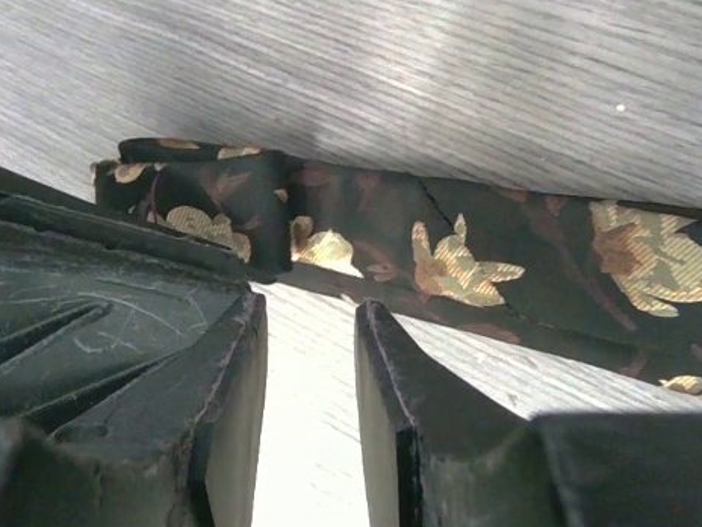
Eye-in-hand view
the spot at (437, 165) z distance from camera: 0.18 m.
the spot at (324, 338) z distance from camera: 0.21 m.
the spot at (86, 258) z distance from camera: 0.14 m.
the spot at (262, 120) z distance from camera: 0.19 m.
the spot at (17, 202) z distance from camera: 0.14 m.
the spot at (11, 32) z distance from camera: 0.23 m.
